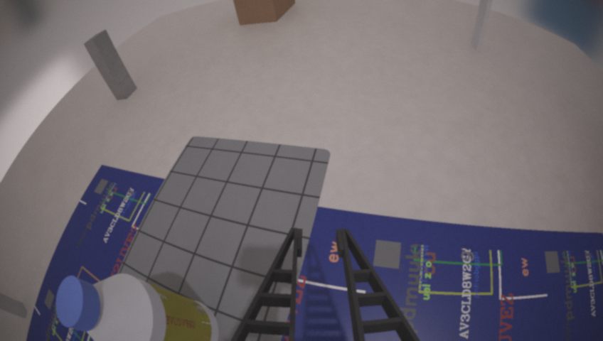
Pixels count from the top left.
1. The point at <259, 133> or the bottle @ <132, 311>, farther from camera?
the point at <259, 133>
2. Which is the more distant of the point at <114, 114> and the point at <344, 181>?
the point at <114, 114>
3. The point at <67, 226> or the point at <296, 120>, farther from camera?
the point at <296, 120>
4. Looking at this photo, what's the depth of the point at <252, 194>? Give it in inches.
approx. 10.9 inches
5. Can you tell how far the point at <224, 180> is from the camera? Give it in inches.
approx. 11.5 inches
